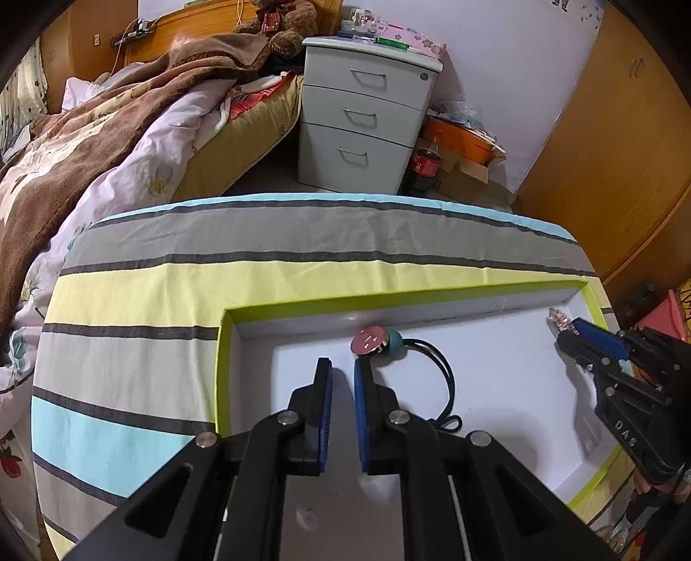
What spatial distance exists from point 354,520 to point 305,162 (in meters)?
0.99

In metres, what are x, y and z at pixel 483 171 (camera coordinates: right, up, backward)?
(0.566, 0.500, -0.867)

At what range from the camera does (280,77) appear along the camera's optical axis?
0.61 meters

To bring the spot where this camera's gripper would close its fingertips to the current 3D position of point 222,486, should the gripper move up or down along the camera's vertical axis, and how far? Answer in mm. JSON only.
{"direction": "down", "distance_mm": 18}

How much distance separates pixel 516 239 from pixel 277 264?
221mm

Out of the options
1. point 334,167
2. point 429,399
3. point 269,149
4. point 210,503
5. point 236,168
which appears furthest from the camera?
point 334,167

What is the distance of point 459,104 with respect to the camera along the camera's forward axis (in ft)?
2.69

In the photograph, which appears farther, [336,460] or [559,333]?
[559,333]

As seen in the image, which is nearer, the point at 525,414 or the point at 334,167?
the point at 525,414

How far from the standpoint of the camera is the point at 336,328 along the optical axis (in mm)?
134

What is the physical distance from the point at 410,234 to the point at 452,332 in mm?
80

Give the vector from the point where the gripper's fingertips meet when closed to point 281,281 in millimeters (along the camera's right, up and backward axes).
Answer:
(-35, 44, -24)

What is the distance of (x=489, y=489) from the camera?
0.141 ft

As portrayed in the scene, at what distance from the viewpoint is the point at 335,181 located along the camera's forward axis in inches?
36.09

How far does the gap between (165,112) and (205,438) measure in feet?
1.94

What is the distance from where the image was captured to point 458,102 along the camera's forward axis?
0.82 m

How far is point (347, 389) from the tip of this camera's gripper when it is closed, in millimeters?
12

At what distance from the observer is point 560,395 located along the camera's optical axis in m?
0.14

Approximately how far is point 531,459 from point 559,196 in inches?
41.48

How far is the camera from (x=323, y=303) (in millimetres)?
117

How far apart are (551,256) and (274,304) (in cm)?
27.9

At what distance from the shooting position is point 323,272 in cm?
16.1

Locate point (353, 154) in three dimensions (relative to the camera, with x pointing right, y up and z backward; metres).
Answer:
(0.041, 0.482, -0.805)

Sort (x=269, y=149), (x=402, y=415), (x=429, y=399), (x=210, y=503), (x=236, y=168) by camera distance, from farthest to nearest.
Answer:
(x=269, y=149) > (x=236, y=168) > (x=429, y=399) > (x=402, y=415) > (x=210, y=503)

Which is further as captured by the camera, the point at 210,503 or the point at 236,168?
the point at 236,168

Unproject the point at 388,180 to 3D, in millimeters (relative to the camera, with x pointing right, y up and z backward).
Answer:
(166, 410, -863)

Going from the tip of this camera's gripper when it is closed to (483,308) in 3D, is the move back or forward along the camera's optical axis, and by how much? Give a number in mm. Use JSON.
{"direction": "forward", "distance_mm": 22}
